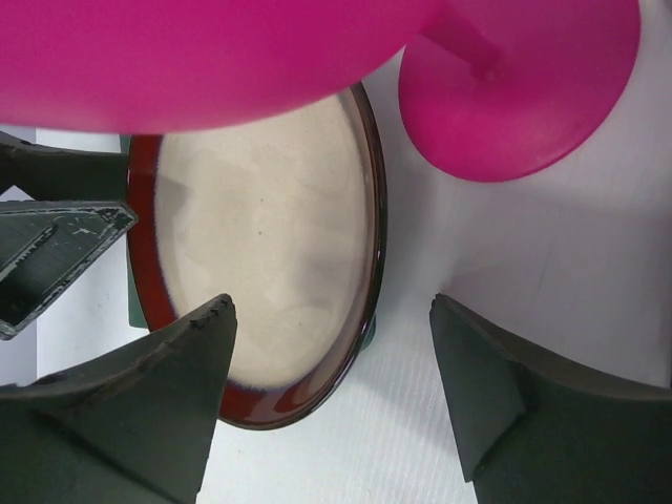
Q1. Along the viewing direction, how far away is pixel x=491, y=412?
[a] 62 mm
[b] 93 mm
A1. [b] 93 mm

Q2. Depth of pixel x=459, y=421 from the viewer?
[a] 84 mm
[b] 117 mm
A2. [b] 117 mm

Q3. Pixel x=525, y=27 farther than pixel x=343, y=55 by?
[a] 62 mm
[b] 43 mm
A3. [a] 62 mm

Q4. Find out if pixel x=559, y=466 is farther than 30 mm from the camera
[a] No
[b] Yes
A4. [b] Yes

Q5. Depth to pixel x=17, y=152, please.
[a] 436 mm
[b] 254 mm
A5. [b] 254 mm

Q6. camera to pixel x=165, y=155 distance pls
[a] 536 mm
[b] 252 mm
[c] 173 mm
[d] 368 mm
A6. [b] 252 mm

